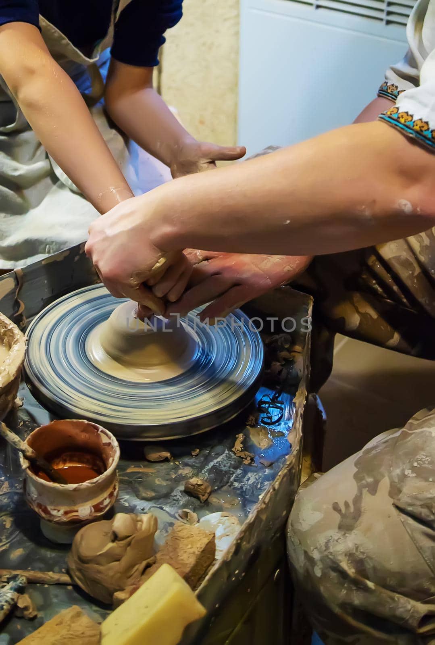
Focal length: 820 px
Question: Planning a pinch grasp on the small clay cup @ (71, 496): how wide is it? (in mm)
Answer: 84

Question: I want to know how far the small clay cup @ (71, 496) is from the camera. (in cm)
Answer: 71.6

